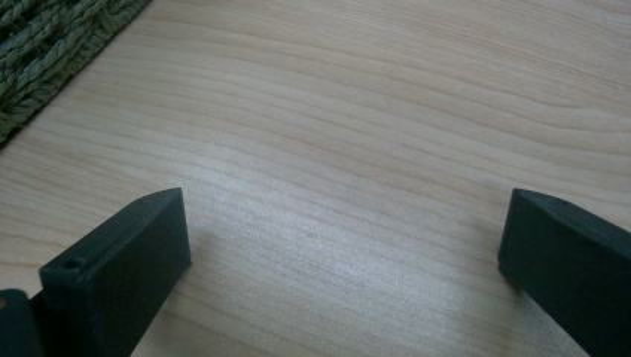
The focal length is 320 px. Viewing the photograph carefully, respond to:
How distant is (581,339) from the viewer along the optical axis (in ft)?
0.207

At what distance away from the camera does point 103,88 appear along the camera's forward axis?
12.6cm

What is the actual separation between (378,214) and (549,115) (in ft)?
0.257

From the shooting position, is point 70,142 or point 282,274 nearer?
point 282,274

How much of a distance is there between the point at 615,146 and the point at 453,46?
6.9cm

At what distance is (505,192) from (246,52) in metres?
0.112

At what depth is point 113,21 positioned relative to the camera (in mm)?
134

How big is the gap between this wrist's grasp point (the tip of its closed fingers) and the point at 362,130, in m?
0.026

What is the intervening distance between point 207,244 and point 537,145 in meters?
0.118

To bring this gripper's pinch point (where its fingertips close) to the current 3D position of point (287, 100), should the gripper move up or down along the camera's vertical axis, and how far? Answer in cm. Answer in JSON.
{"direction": "up", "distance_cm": 3.6}

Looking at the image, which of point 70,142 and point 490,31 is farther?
point 490,31

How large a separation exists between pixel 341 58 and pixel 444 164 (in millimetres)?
60

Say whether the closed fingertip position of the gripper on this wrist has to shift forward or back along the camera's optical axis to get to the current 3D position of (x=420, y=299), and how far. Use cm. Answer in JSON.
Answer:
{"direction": "back", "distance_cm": 2.1}

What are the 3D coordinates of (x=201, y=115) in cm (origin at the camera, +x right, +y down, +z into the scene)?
(-4.2, -2.3, 12.1)

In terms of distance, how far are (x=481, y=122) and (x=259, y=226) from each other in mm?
88

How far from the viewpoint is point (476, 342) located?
8.7 centimetres

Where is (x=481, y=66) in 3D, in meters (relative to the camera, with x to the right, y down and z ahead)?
(0.068, -0.046, 0.131)

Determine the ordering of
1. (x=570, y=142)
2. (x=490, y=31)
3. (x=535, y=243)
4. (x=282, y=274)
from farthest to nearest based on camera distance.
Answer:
(x=490, y=31) → (x=570, y=142) → (x=282, y=274) → (x=535, y=243)

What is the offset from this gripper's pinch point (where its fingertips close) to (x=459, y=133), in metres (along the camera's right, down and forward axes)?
(0.043, -0.023, 0.004)

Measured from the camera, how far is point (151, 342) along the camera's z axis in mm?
87

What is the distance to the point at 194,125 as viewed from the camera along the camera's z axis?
0.119m

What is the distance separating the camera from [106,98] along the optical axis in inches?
4.89

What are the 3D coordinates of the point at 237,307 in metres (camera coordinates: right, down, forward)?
(-0.022, 0.036, 0.091)

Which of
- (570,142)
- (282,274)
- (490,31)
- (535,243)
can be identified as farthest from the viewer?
(490,31)

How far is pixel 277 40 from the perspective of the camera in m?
0.138

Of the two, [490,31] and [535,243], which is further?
[490,31]

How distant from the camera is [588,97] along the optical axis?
12.4cm
